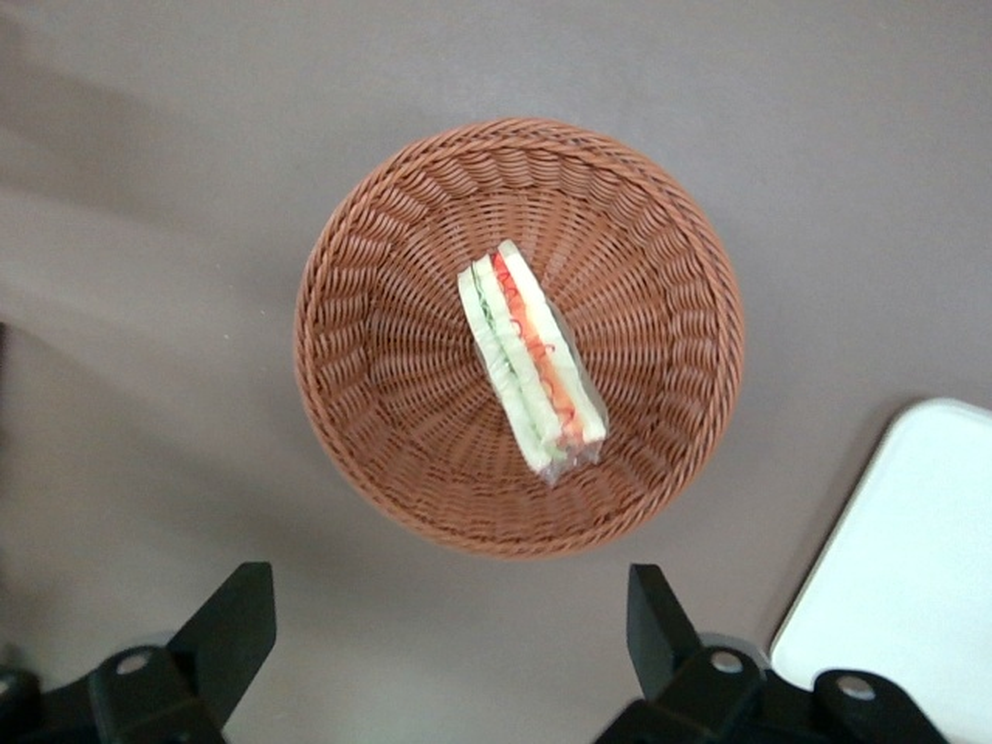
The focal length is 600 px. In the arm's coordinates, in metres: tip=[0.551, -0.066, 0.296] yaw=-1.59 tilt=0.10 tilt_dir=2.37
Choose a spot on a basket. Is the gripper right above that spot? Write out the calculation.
Basket: at (394, 341)
Spot straight below the gripper: (499, 391)
Offset right in the image ≈ -0.082 m
Offset up in the image ≈ 0.013 m
Image right, in the arm's axes = (cos(yaw), sin(yaw)) = (cos(-1.59), sin(-1.59)) = (-0.019, -1.000)
Image up, in the arm's axes = (-sin(yaw), cos(yaw)) = (1.000, -0.019)
Move = offset right * image right + offset up * image up = -0.082 * (-0.019, -1.000) + 0.013 * (1.000, -0.019) = (0.015, 0.082) m
Target = tip + move = (0.551, -0.066) + (0.015, 0.082) = (0.566, 0.016) m
Length of the move = sqrt(0.015^2 + 0.082^2) = 0.083 m
Lined up (within 0.02 m)? 0.083 >= 0.02, so no
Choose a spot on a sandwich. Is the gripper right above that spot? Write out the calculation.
Sandwich: at (532, 361)
Spot straight below the gripper: (499, 391)
Offset right in the image ≈ 0.019 m
Offset up in the image ≈ 0.016 m
Image right, in the arm's axes = (cos(yaw), sin(yaw)) = (cos(-1.59), sin(-1.59)) = (-0.019, -1.000)
Image up, in the arm's axes = (-sin(yaw), cos(yaw)) = (1.000, -0.019)
Move = offset right * image right + offset up * image up = 0.019 * (-0.019, -1.000) + 0.016 * (1.000, -0.019) = (0.016, -0.019) m
Target = tip + move = (0.551, -0.066) + (0.016, -0.019) = (0.567, -0.085) m
Length of the move = sqrt(0.016^2 + (-0.019)^2) = 0.025 m
Lined up (within 0.02 m)? 0.025 >= 0.02, so no
